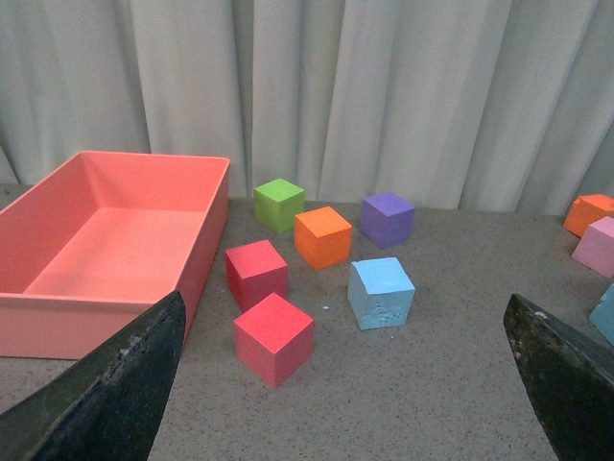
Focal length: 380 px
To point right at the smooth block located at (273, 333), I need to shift 4.2 centimetres left and 20.3 centimetres down.
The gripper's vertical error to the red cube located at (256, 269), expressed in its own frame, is 19.4 centimetres down.
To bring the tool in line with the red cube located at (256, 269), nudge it left.
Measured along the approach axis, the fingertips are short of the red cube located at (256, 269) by 29.5 centimetres.
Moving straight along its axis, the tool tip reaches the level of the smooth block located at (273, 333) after 19.8 centimetres.
